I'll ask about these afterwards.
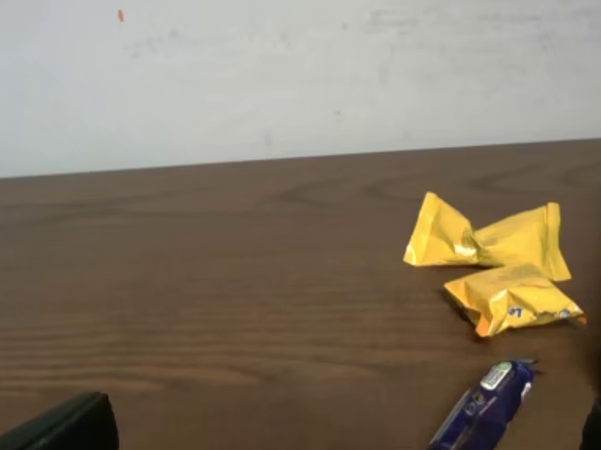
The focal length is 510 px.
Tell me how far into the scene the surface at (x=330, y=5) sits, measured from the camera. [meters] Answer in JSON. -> {"estimate_m": 0.535}
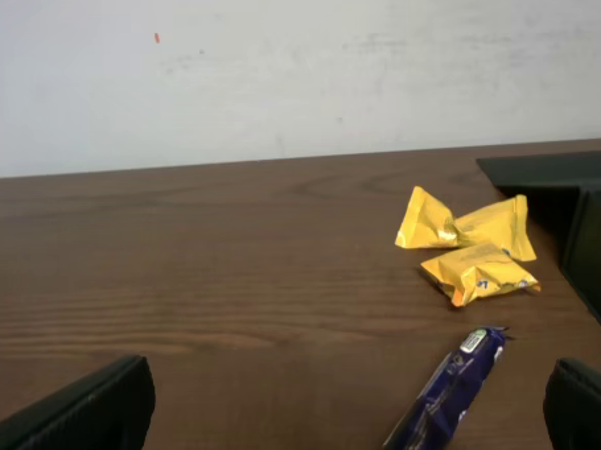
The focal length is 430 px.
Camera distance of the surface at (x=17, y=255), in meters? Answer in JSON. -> {"estimate_m": 0.474}
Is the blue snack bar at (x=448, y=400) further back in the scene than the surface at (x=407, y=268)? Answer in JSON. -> {"estimate": false}
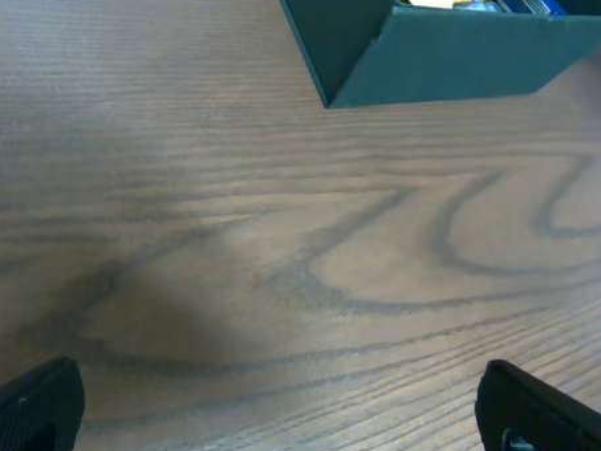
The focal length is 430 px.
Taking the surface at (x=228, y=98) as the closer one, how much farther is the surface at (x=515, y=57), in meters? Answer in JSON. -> {"estimate_m": 0.050}
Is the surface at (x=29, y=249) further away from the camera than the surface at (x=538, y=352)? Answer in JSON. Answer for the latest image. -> {"estimate": false}
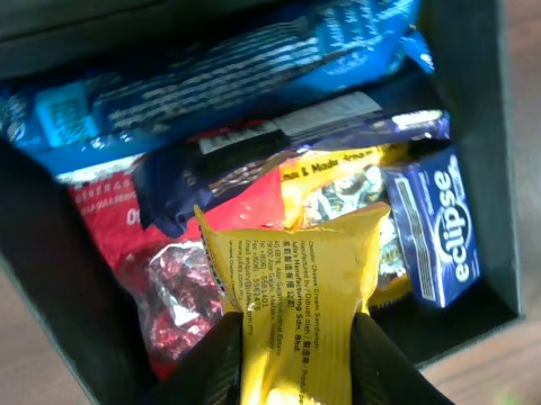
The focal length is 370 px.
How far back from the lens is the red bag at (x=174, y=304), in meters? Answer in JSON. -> {"estimate_m": 0.172}
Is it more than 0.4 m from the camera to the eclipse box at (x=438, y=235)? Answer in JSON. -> {"estimate": false}
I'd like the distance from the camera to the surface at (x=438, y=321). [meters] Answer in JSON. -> {"estimate_m": 0.193}
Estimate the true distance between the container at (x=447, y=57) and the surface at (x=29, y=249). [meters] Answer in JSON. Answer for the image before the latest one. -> {"estimate_m": 0.255}
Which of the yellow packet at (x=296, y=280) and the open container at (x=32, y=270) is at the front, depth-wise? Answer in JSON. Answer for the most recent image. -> {"estimate": "yellow packet"}
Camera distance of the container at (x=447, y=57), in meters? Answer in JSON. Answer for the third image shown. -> {"estimate_m": 0.272}
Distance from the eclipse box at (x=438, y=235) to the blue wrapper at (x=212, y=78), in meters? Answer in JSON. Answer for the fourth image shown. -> {"estimate_m": 0.125}
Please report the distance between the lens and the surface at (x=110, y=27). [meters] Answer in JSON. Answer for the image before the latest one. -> {"estimate_m": 0.241}
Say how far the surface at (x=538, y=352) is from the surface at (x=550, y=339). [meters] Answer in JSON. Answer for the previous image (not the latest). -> {"estimate_m": 0.015}
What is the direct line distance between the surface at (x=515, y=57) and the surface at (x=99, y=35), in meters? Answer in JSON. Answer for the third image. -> {"estimate_m": 0.267}
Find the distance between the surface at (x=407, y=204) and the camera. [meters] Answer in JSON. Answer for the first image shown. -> {"estimate_m": 0.486}
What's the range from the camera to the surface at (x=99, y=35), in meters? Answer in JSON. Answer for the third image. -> {"estimate_m": 0.236}
